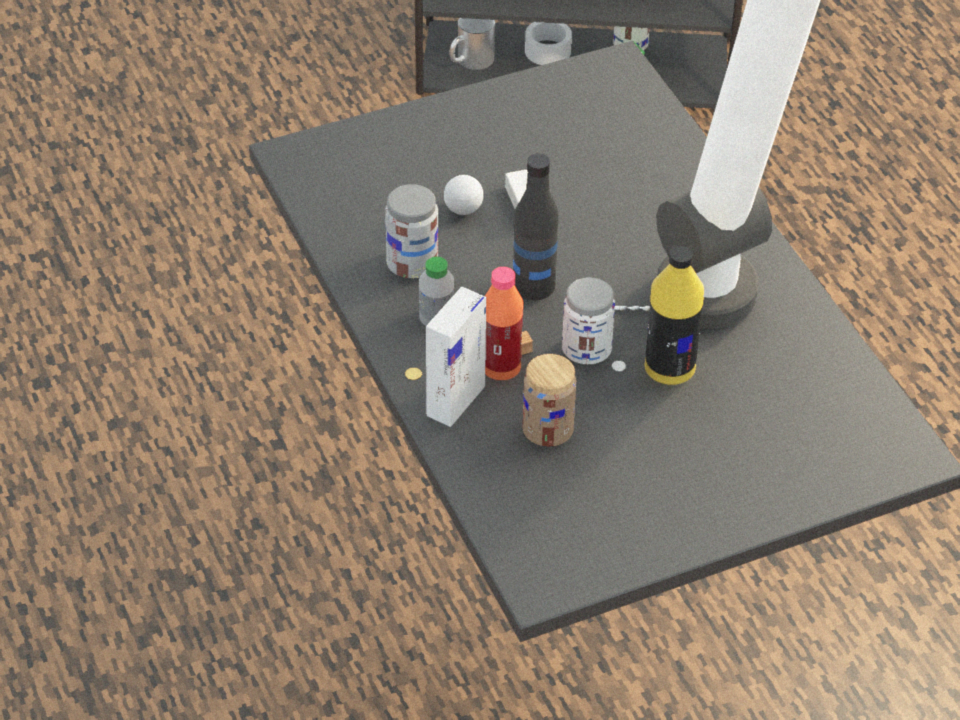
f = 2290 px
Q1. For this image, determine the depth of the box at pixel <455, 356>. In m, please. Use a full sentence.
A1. From the lens, the box at pixel <455, 356> is about 2.94 metres away.

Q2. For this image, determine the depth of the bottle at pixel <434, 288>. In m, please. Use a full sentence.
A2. From the lens, the bottle at pixel <434, 288> is about 3.10 metres away.

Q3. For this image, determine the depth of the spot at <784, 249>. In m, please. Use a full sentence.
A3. From the lens, the spot at <784, 249> is about 3.27 metres away.

